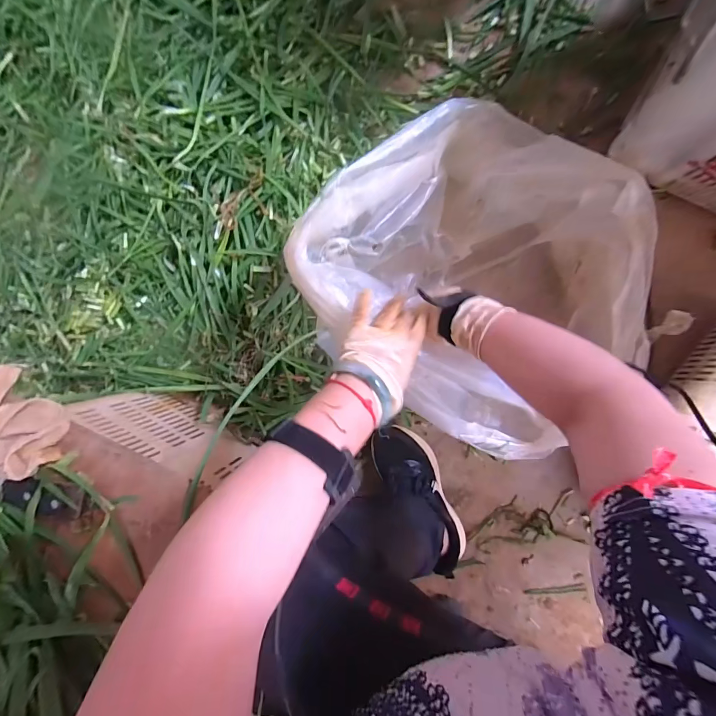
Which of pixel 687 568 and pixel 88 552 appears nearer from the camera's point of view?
pixel 687 568

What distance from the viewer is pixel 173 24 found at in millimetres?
700

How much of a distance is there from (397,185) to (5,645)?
60.3cm

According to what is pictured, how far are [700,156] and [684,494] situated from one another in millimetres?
525

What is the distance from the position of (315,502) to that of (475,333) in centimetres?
23.5

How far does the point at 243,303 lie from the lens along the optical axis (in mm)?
629

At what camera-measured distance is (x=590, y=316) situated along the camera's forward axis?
0.553 metres

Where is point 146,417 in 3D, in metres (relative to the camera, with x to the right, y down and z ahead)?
(-0.339, 0.096, 0.585)

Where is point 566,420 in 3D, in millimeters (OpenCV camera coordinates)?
(178, 53, 311)

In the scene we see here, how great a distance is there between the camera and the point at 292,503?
0.233m

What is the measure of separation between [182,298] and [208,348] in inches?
3.94

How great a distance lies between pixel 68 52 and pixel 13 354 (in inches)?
24.11

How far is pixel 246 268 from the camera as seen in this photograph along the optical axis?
626mm

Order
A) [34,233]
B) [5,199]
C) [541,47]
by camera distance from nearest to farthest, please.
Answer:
[541,47]
[34,233]
[5,199]

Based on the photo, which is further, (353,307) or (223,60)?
(223,60)

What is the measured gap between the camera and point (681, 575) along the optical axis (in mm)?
164

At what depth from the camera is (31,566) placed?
339mm

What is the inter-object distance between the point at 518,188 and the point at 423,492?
18.82 inches

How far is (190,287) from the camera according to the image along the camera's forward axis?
63.8 cm

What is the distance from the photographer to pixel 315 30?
2.142 feet

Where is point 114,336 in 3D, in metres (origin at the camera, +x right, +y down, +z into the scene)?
(-0.442, -0.038, 0.660)

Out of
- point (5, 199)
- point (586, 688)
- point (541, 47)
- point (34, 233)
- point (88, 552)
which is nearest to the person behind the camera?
point (586, 688)

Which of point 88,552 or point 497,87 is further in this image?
point 497,87
